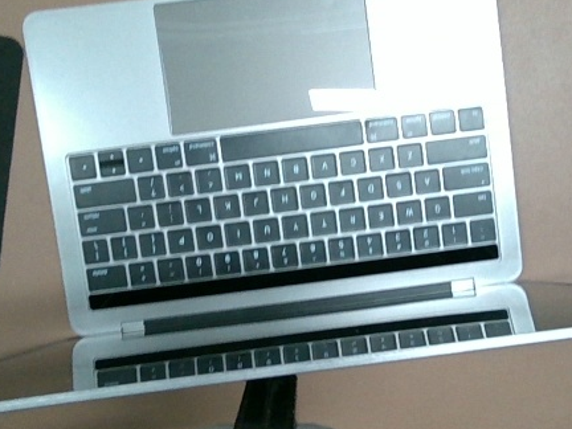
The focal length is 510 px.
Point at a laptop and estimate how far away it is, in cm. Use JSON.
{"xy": [278, 162], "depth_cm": 33.4}
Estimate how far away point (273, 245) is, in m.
0.34
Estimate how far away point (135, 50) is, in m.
0.33
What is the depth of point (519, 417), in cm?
35.3
